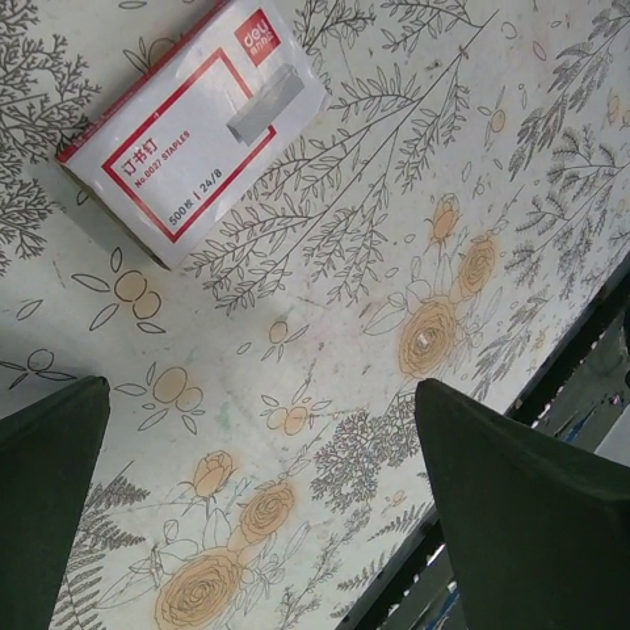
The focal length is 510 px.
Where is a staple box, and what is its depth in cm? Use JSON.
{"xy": [196, 125], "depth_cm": 12.9}
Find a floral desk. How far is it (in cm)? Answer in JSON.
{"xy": [530, 158], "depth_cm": 23.8}
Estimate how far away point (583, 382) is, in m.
0.359
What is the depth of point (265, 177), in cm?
16.0
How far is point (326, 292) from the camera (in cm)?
19.1
